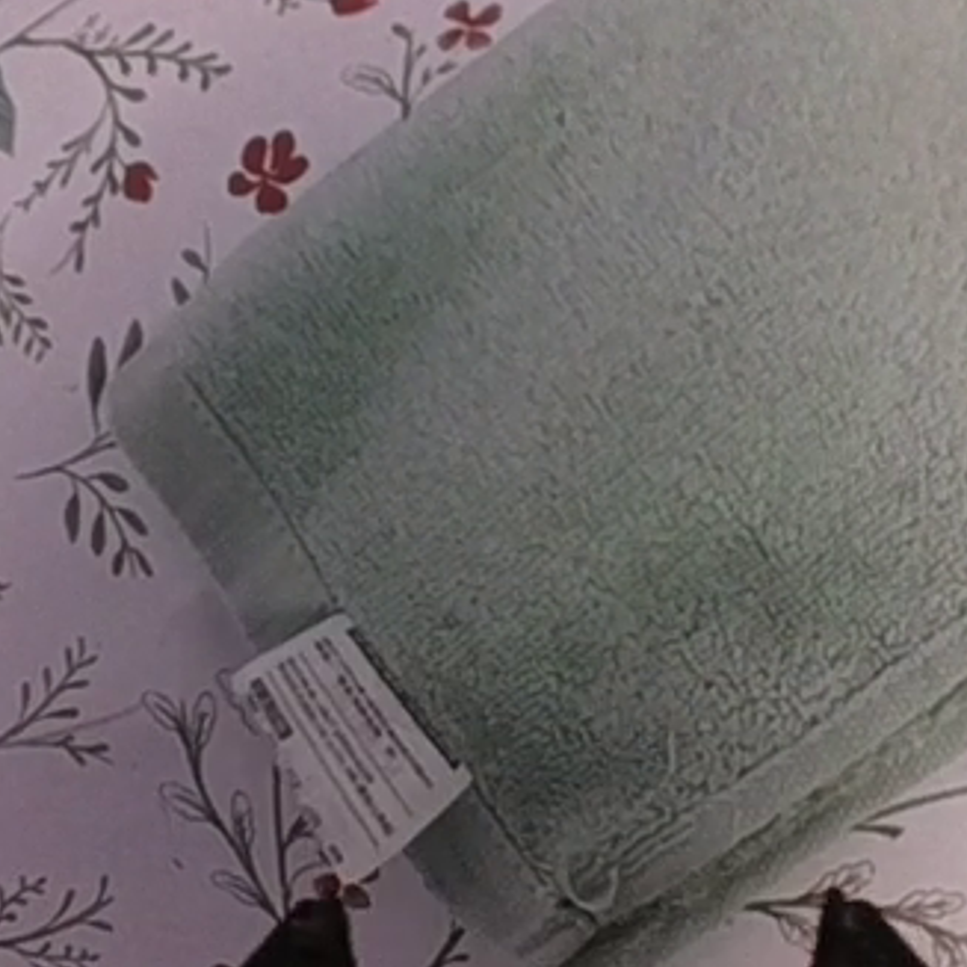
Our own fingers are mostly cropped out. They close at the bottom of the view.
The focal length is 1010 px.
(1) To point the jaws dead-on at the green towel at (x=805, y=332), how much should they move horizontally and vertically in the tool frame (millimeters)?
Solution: It's 31 millimetres right and 40 millimetres up.
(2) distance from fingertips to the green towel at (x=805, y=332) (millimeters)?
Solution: Distance is 87 millimetres.
